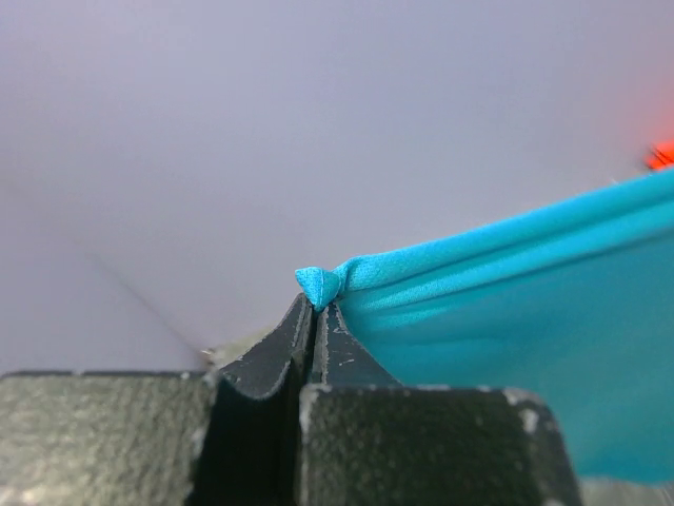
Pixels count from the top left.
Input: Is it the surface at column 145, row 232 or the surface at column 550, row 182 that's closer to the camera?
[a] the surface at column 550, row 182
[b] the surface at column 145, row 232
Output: b
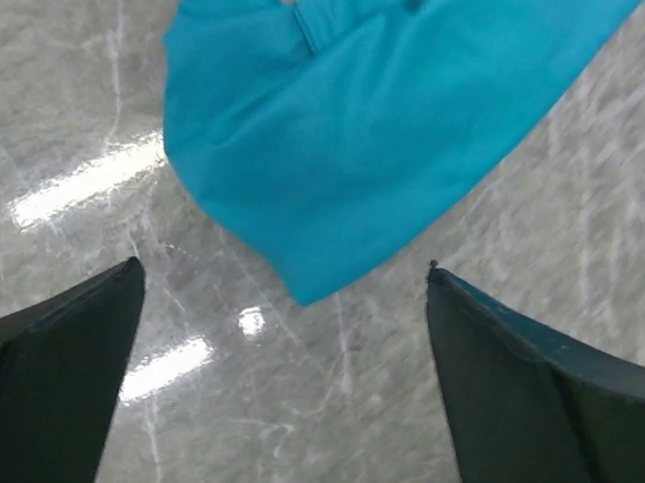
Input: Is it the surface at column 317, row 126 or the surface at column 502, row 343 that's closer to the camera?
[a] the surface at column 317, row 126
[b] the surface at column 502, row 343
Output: b
